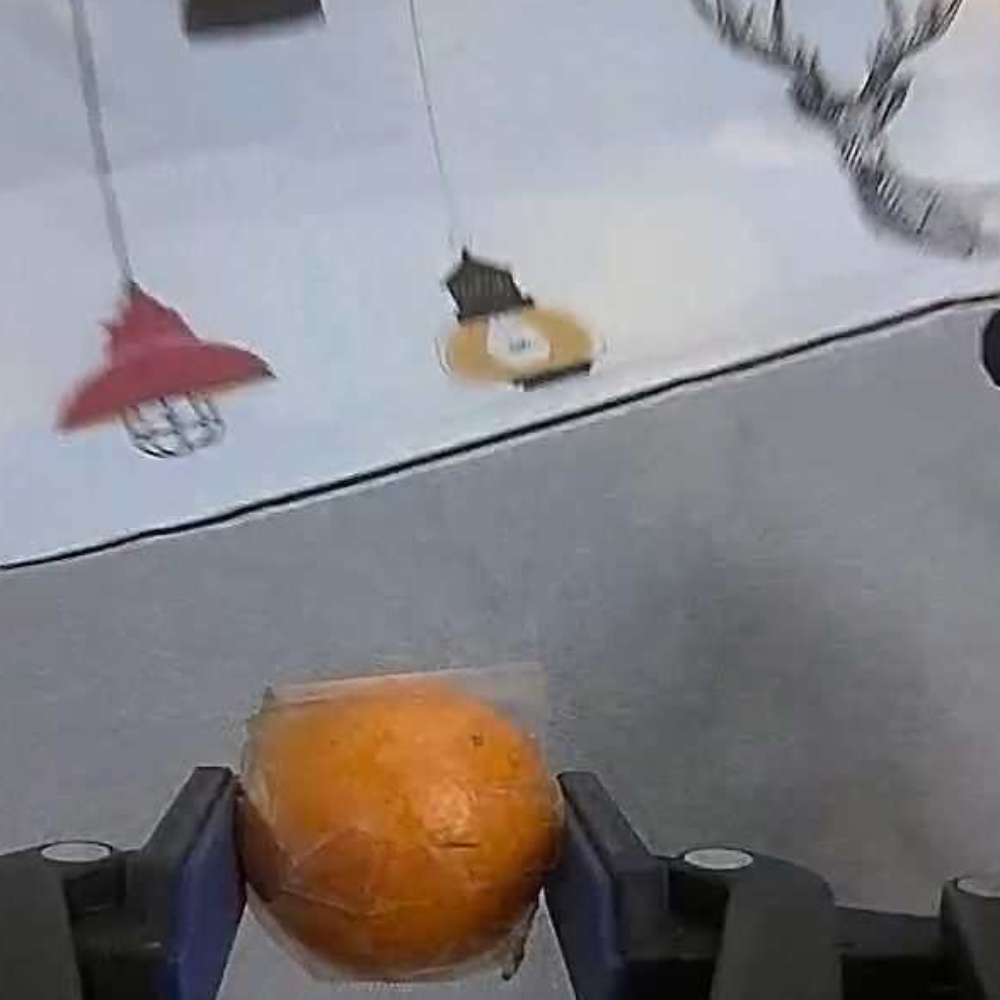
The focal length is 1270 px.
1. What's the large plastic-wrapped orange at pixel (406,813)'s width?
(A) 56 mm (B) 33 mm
B
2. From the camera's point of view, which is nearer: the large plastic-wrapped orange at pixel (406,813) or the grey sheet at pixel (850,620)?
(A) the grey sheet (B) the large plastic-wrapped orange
B
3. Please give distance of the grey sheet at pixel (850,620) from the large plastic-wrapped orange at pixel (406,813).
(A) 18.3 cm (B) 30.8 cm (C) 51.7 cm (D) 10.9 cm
B
